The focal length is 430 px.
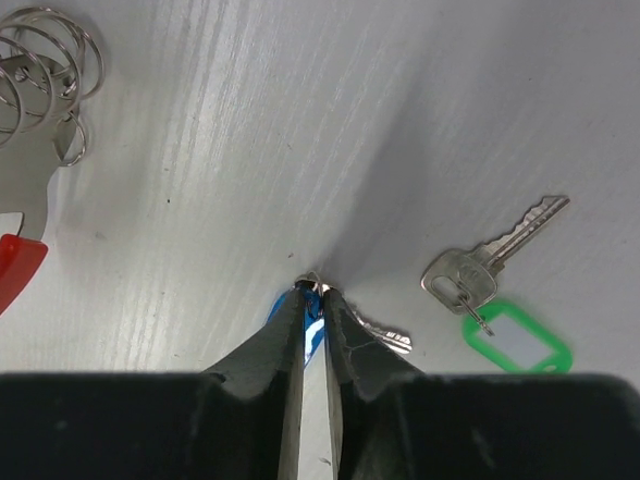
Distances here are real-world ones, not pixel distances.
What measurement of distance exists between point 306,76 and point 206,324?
101 millimetres

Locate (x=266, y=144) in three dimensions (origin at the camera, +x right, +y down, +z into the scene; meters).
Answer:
(-0.017, -0.029, 0.131)

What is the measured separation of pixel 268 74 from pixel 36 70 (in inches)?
2.33

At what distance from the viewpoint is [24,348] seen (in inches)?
7.15

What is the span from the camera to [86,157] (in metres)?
0.14

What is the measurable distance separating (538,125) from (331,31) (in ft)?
0.21

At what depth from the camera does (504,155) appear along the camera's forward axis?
12.7 cm

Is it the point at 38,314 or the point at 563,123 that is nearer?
the point at 563,123

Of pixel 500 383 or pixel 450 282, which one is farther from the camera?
pixel 450 282

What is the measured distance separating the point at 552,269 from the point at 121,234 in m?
0.15

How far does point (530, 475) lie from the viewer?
0.094 ft

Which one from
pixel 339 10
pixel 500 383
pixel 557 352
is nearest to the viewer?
pixel 500 383

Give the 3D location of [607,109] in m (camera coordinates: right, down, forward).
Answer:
(0.081, -0.037, 0.118)

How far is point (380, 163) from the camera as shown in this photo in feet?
0.43

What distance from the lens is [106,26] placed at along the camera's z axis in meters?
0.12

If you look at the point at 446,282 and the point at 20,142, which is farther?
the point at 446,282

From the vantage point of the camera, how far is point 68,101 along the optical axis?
0.12m

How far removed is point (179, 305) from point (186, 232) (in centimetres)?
3.3

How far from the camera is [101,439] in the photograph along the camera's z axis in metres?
0.03

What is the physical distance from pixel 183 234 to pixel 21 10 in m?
0.08

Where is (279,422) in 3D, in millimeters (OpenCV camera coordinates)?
(-6, 27, 63)

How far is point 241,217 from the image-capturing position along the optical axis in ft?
0.47

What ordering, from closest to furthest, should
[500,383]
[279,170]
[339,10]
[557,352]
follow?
[500,383]
[339,10]
[279,170]
[557,352]
